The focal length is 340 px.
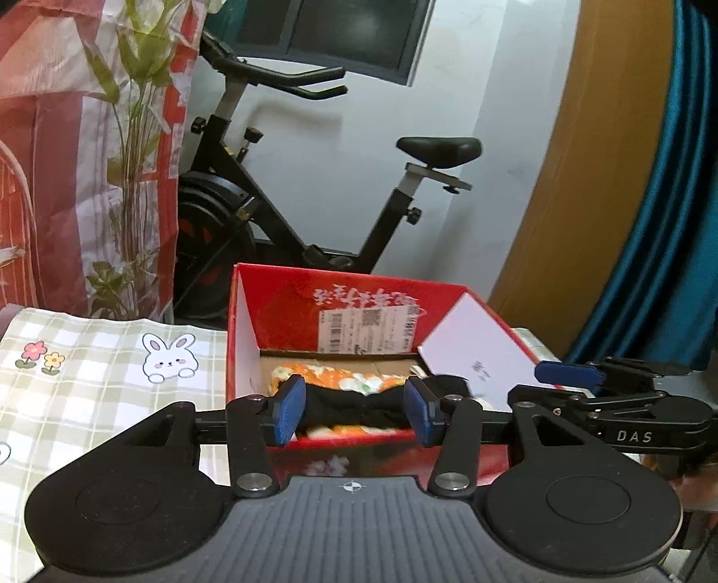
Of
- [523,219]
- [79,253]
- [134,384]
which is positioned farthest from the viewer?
[523,219]

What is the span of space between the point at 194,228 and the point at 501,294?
2.942 ft

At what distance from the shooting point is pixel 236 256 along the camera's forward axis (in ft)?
3.281

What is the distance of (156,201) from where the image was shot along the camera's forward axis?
2.295 ft

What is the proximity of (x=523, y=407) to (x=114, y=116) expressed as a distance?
71.9cm

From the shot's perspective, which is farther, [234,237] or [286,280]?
[234,237]

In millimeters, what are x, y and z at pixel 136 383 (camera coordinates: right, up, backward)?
(-249, -90, -316)

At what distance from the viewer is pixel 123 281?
0.638 m

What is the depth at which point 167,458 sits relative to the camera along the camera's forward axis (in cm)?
6.2

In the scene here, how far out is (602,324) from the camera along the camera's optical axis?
74.2cm

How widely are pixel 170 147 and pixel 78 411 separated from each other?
0.692m

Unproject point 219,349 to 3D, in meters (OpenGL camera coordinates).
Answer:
(-0.177, -0.060, -0.410)

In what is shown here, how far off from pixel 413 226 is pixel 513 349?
0.990 m

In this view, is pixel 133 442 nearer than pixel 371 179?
Yes

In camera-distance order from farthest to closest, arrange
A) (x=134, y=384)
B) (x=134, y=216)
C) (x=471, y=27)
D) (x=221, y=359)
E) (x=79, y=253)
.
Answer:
(x=471, y=27), (x=134, y=216), (x=79, y=253), (x=221, y=359), (x=134, y=384)

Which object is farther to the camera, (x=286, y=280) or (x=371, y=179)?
(x=371, y=179)

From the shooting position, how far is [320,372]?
377 mm

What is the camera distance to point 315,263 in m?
0.826

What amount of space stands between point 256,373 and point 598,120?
2.702ft

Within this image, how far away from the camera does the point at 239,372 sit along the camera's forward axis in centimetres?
23.4

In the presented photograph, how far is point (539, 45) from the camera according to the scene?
2.127 ft

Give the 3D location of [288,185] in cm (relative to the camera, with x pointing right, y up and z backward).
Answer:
(-24.9, 44.0, -118.0)

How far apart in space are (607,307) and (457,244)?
0.569 metres
